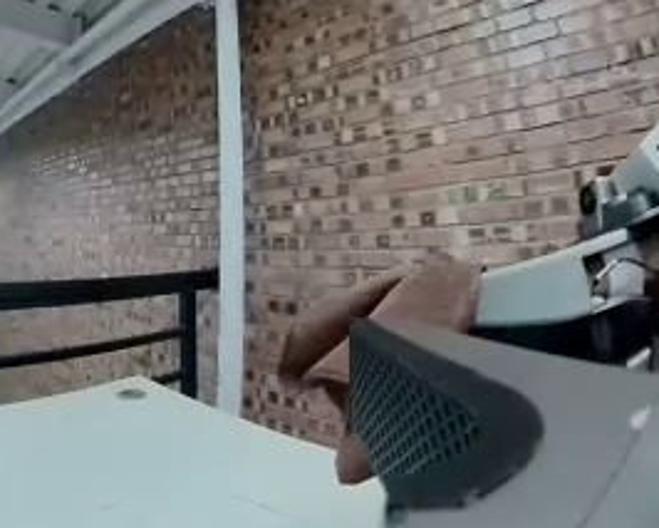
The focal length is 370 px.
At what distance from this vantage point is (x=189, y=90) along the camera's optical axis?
1.658 m

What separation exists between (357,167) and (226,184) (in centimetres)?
49.2

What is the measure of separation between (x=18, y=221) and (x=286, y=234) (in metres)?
3.069

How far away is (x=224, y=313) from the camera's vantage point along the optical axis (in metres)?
1.427

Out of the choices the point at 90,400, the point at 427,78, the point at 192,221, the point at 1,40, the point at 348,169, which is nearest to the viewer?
the point at 90,400

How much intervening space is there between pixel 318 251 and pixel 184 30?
4.543 ft

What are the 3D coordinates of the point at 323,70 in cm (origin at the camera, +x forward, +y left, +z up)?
(134.1, -1.6, 71.9)

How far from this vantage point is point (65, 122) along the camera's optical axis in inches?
90.64

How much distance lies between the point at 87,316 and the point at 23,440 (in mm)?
1944

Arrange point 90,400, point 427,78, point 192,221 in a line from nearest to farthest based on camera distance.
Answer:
point 90,400 < point 427,78 < point 192,221

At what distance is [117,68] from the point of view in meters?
1.940

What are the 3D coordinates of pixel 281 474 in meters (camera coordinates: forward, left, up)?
(0.603, 0.054, -0.334)

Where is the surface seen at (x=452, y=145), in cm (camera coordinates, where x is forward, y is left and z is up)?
(119.5, -39.6, 34.6)

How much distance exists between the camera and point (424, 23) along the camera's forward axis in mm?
1163

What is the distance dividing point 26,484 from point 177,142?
1.658 meters

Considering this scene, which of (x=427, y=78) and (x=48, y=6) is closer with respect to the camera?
(x=427, y=78)

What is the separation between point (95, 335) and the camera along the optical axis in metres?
2.142

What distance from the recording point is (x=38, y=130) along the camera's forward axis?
8.406 ft

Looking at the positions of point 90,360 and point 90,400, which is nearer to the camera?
point 90,400

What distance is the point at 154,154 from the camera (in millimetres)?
1807

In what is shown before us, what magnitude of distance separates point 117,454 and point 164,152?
1596mm

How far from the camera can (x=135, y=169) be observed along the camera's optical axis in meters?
1.895
